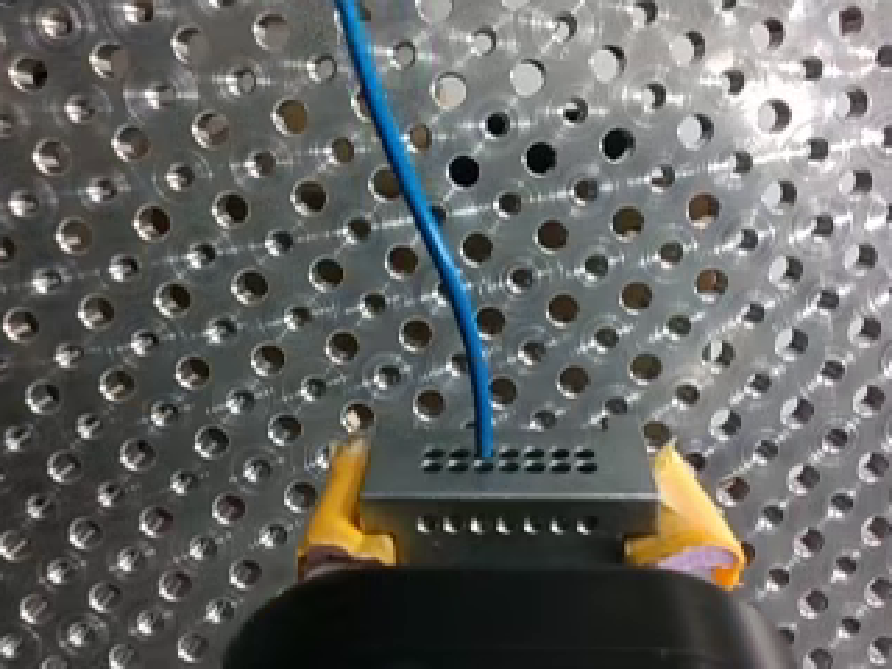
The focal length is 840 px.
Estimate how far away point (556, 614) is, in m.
0.083
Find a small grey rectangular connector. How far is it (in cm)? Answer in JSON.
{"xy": [539, 505], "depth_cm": 12.1}
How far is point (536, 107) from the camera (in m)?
0.212
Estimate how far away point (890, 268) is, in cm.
22.6
